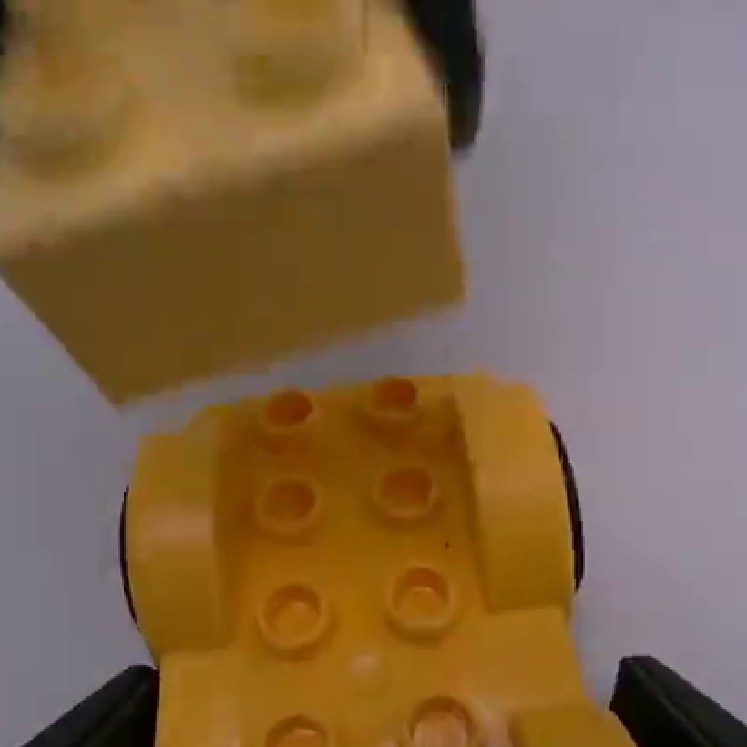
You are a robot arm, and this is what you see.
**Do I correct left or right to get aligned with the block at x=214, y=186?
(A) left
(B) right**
A

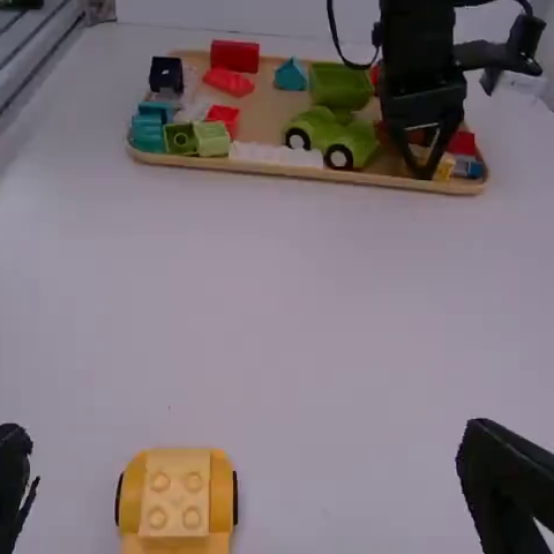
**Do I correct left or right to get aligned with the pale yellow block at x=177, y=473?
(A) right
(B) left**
B

